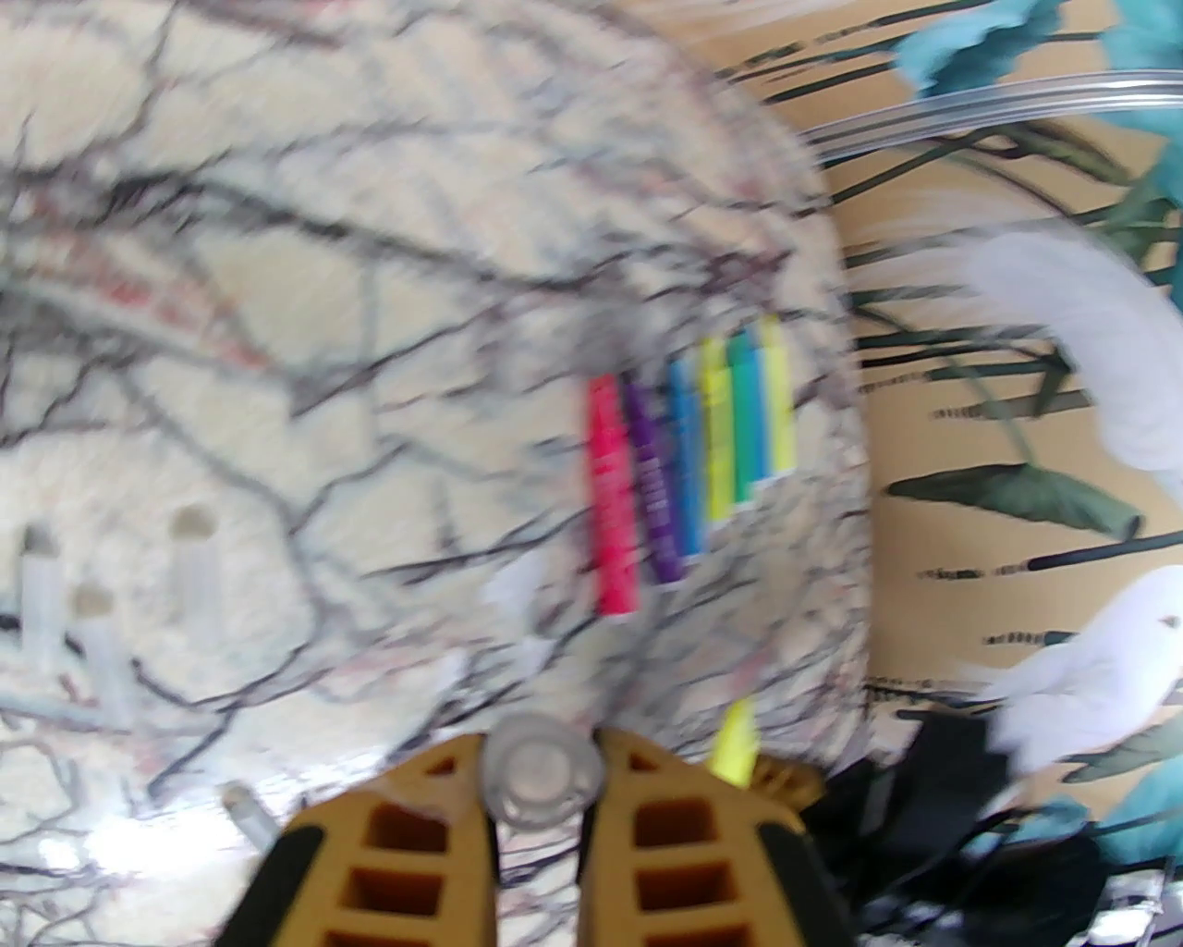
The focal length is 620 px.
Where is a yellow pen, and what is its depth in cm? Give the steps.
Location: (716, 379)
Edges: (713, 337), (723, 522)
Size in pixels = sqrt((723 - 713)^2 + (522 - 337)^2) = 185 px
Physical size: about 11.8 cm
Depth = focal length * physical size / size in pixels = 620 * 11.8 / 185 = 39.5 cm
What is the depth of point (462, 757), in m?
0.080
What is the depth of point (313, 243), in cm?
21.1
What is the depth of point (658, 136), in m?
0.374
